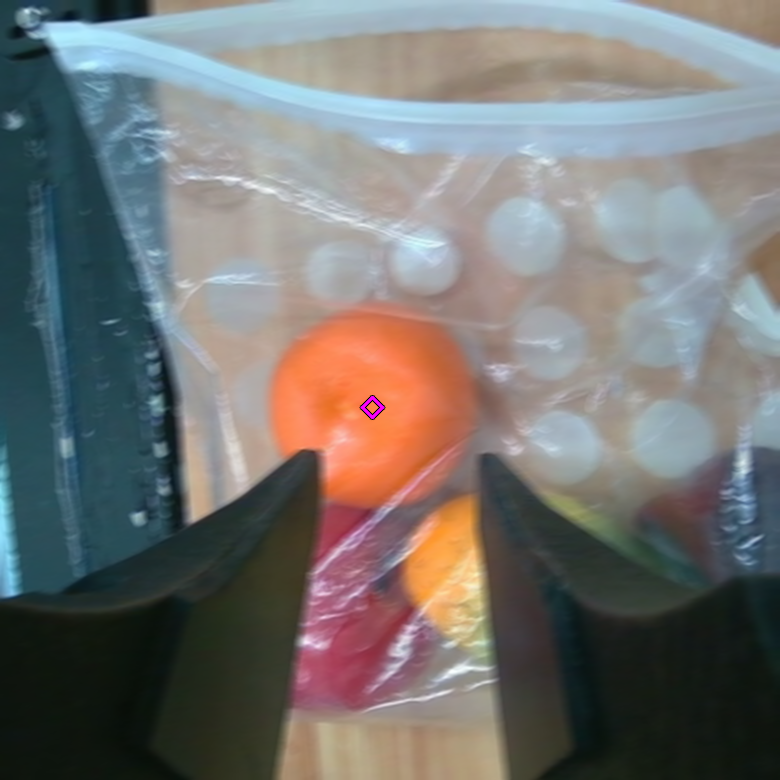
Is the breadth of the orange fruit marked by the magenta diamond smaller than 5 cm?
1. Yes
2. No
2. No
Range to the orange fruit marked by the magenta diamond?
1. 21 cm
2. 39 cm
1. 21 cm
